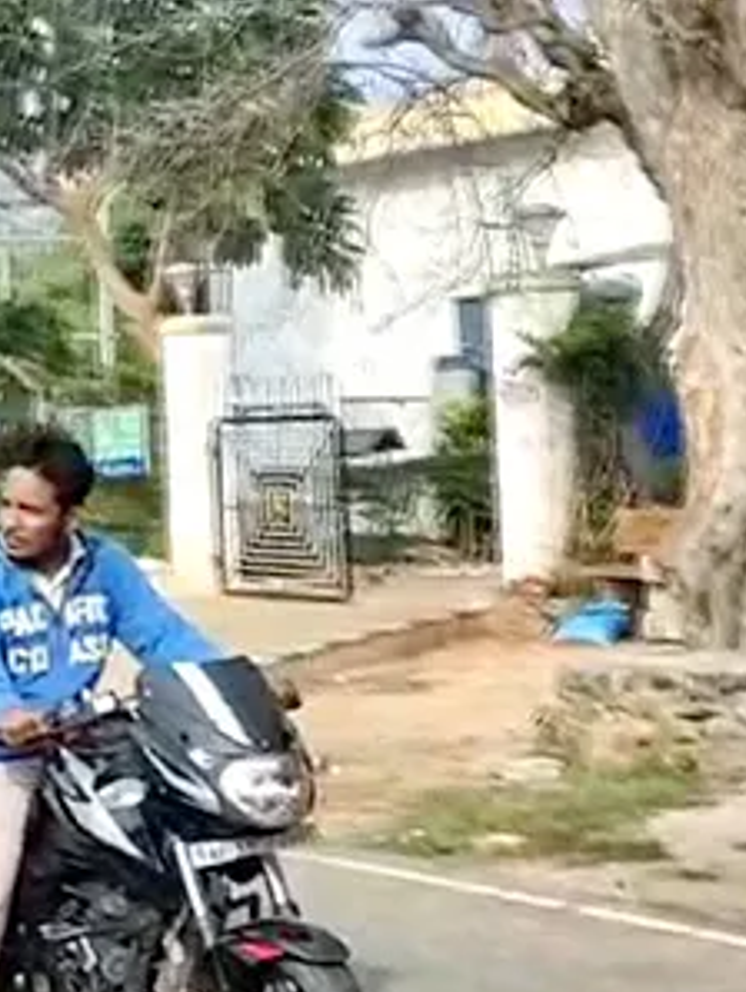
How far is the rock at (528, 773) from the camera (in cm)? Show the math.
Edges: (494, 772), (562, 772)
Real size ≈ 30.9 cm
Size in the image = 562 − 494 = 68 px
Focal length ≈ 2660 px
Depth = focal length × real size ÷ size in the image = 2660 × 30.9 ÷ 68 = 1208.7 cm
